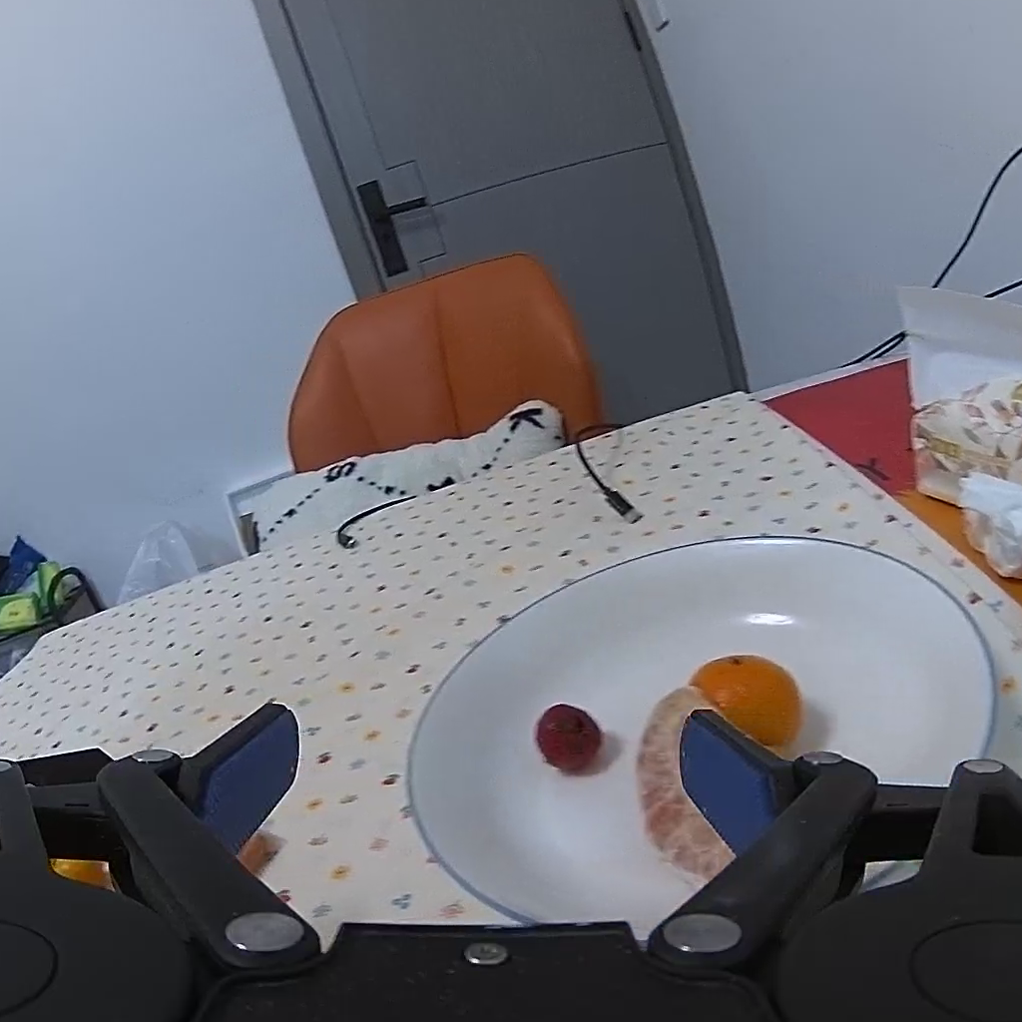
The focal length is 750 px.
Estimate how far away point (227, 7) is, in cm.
139.4
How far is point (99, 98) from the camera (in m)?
1.44
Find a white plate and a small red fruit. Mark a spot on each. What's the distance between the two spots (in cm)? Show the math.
White plate: pixel (888, 663), depth ≈ 24.4 cm
Small red fruit: pixel (566, 735), depth ≈ 26.6 cm
Difference across the image ≈ 12.2 cm
Depth difference = 26.6 − 24.4 = 2.2 cm
Straight-line distance = √(difference across the image² + depth difference²) = √(12.2² + 2.2²) = 12.4 cm
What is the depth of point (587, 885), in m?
0.22
